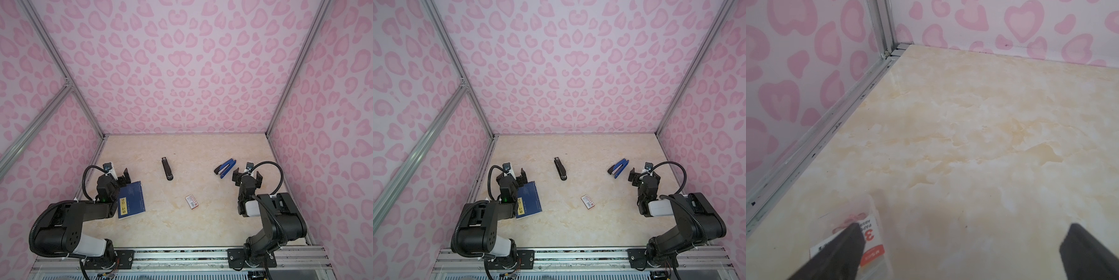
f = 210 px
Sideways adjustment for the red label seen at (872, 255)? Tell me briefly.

66 mm left.

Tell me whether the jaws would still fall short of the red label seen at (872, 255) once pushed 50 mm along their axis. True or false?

false

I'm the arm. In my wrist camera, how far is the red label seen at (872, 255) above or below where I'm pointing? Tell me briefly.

71 mm down relative to the gripper axis.

